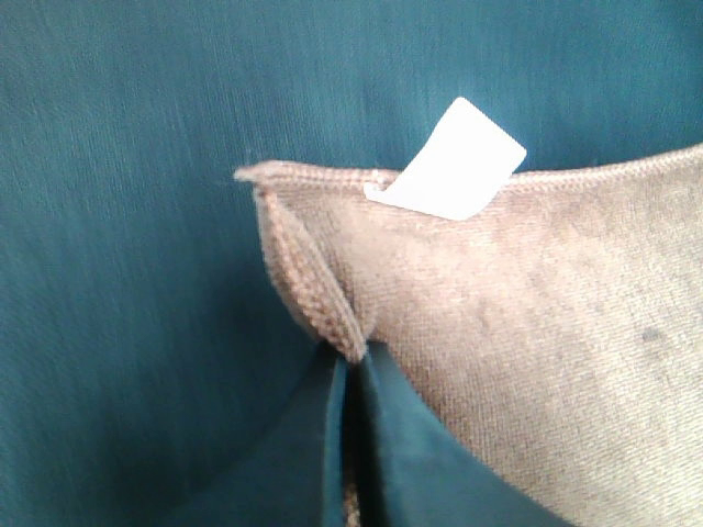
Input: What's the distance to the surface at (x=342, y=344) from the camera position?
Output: Roughly 11.5 cm.
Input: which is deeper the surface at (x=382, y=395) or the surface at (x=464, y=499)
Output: The surface at (x=382, y=395).
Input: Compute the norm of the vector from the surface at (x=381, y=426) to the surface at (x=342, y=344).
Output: Roughly 3.3 cm.
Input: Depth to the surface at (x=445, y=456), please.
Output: Roughly 7.5 cm.
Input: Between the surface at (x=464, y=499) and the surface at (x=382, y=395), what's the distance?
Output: Roughly 2.9 cm.
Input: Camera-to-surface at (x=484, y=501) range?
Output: Roughly 6.3 cm.
